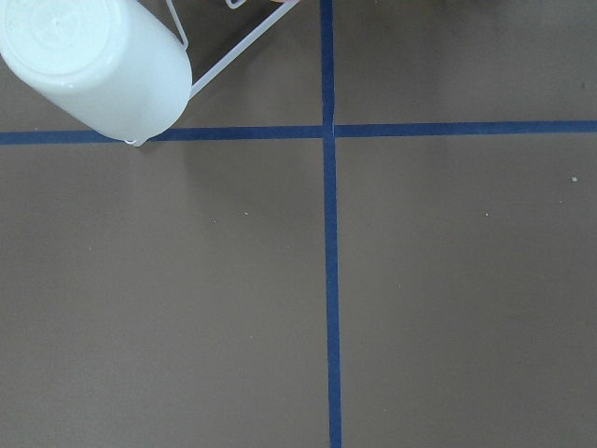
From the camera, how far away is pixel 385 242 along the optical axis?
0.35 m

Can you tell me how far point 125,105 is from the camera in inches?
8.33

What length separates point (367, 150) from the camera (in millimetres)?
344

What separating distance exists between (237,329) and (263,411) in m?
0.07

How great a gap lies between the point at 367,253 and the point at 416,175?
7.3cm

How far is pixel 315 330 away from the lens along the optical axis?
0.35 m

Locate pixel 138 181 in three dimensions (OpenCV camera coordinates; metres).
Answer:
(-0.126, -0.036, 0.342)

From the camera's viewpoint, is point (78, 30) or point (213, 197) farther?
point (213, 197)

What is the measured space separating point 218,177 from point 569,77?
11.43 inches

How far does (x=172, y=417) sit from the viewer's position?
0.35 m

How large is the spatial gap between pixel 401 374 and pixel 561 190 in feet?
0.64

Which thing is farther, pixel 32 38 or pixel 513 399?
pixel 513 399

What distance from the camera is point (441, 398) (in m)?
0.35

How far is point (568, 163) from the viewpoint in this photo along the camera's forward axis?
0.35 m

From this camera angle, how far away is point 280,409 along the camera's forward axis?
0.35m

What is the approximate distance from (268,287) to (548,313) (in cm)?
22.8

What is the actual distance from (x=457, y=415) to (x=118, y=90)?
34.2cm

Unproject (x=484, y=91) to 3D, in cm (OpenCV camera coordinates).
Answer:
(14.7, -10.8, 34.4)

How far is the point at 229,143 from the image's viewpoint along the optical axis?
0.34 metres

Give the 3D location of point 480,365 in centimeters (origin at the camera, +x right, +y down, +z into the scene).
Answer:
(14.8, 11.3, 35.3)

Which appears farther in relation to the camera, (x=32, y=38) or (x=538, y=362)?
(x=538, y=362)
